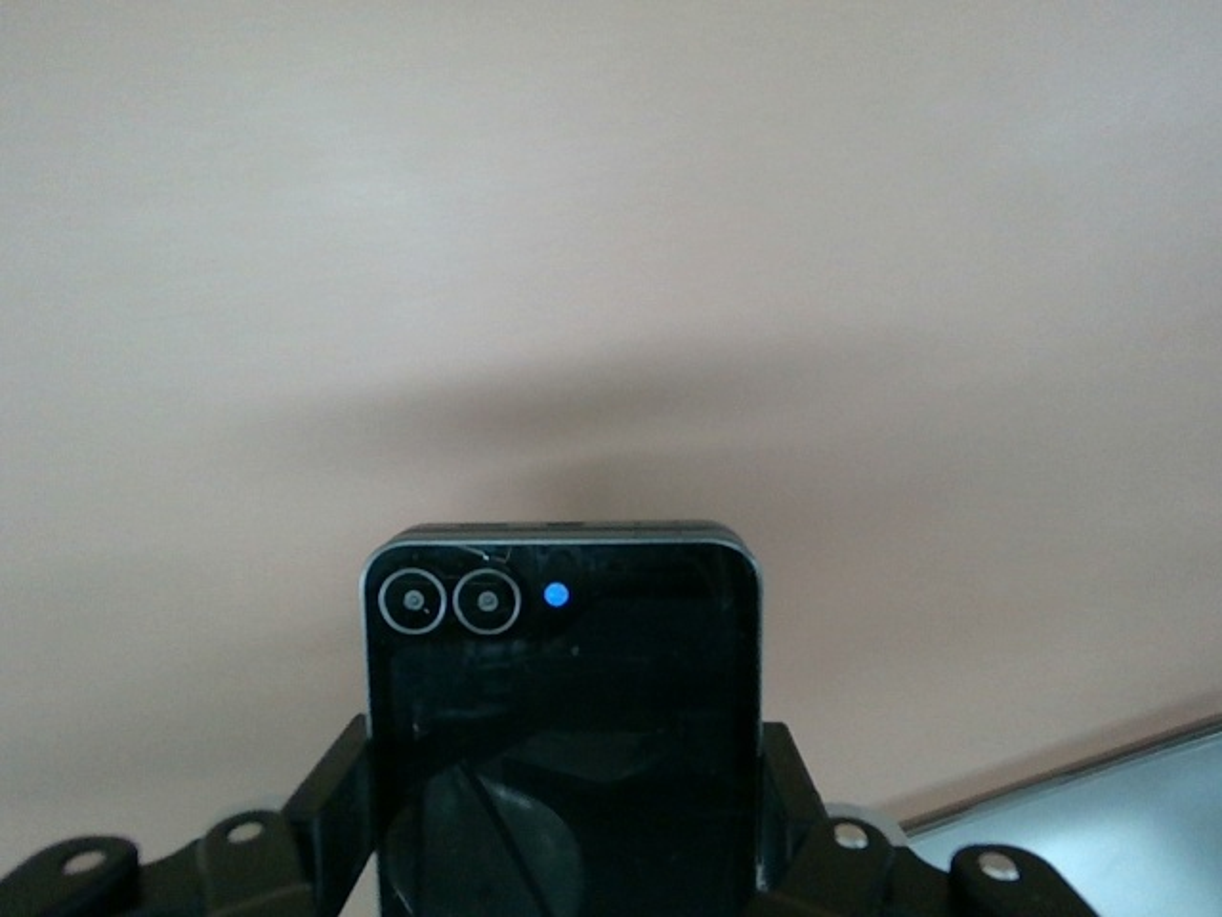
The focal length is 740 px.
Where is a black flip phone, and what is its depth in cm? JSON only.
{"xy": [566, 669], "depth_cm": 14.9}
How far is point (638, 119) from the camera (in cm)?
28.0
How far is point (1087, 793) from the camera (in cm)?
38.3
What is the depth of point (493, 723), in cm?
15.0
